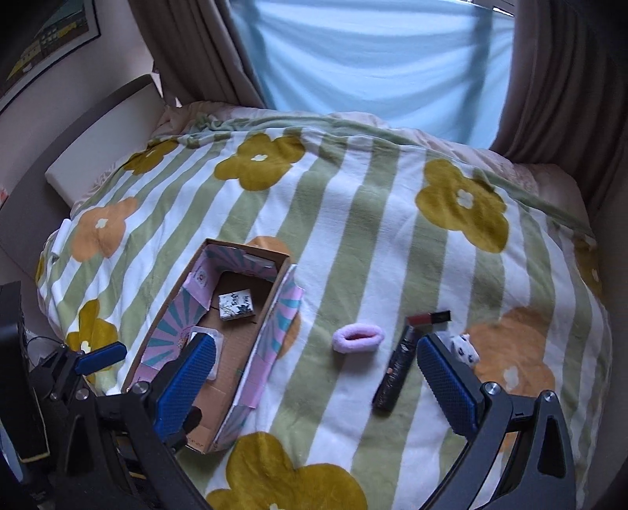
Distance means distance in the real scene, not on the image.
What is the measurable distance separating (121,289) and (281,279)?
1.479 ft

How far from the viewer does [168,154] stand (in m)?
0.747

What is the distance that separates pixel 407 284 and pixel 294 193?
1.057 ft

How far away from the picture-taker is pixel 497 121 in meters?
0.575

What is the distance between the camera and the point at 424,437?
0.935ft

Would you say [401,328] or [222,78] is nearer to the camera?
[401,328]

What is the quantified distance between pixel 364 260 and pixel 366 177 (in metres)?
0.236

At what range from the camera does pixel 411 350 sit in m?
0.358

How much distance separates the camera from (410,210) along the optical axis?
46.7 centimetres

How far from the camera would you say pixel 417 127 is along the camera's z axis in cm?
83.2

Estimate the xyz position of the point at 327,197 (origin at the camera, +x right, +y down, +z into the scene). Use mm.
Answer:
(29, -156, 519)

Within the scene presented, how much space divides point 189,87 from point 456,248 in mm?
1298

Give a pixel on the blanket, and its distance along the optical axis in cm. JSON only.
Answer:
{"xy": [353, 220], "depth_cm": 49.1}

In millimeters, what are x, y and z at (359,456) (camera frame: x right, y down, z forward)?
(69, 288, 280)

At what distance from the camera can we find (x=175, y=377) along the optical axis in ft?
0.240

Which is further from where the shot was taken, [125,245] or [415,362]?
[125,245]

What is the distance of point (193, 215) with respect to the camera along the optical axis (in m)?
0.557

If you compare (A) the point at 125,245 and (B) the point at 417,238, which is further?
(A) the point at 125,245
